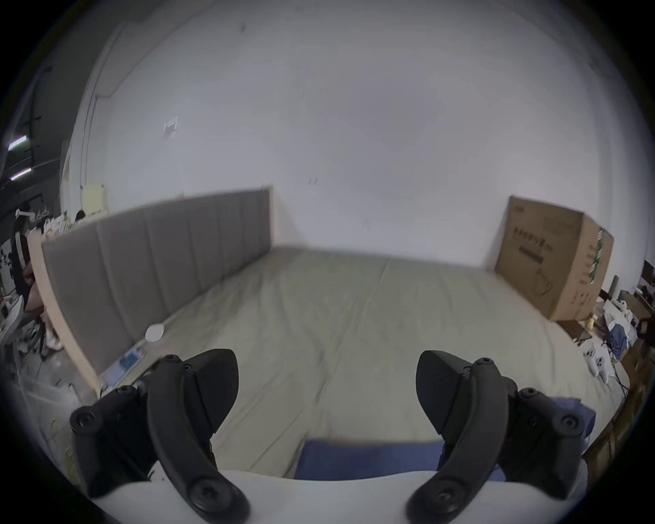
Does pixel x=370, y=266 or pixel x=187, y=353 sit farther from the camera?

pixel x=370, y=266

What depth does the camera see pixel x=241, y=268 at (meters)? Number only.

0.936

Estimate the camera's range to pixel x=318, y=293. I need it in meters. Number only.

0.717

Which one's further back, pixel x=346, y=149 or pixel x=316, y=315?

pixel x=346, y=149

